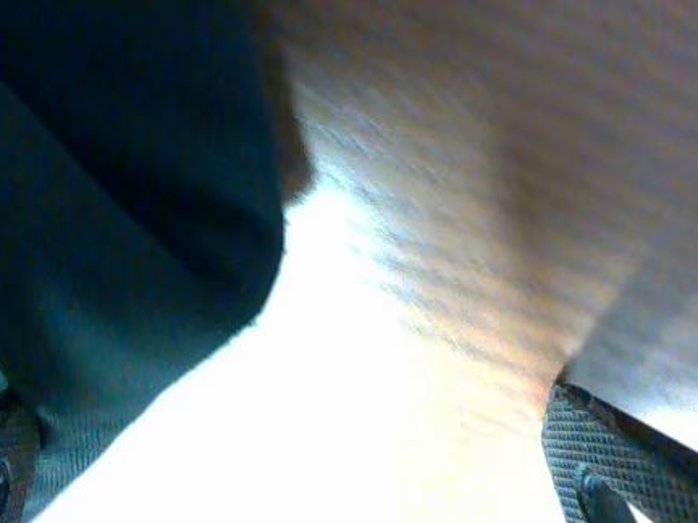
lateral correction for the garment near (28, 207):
Left.
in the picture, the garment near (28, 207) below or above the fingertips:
Above.
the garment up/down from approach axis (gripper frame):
4 centimeters up.
